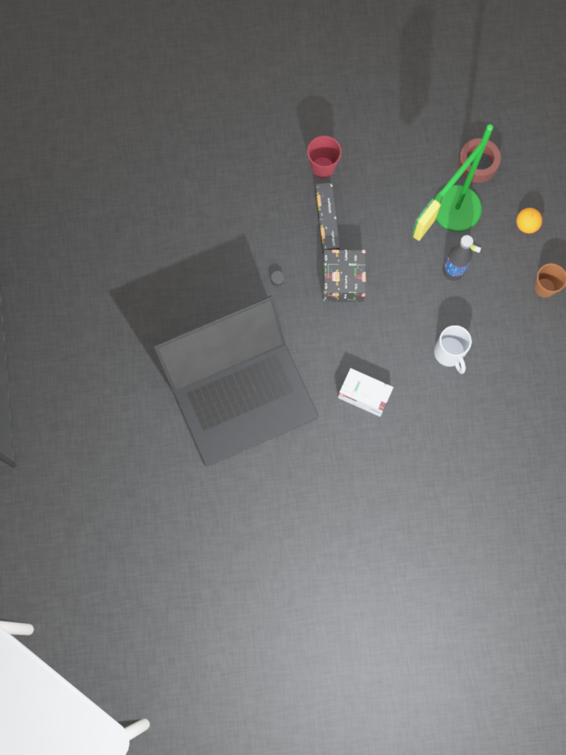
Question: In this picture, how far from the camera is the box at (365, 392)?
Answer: roughly 2.96 meters

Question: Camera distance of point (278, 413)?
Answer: roughly 3.00 meters

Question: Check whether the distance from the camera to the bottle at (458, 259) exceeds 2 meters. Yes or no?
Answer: yes

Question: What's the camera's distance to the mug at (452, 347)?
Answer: roughly 3.06 meters

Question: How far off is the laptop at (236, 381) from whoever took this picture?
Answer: roughly 3.02 meters

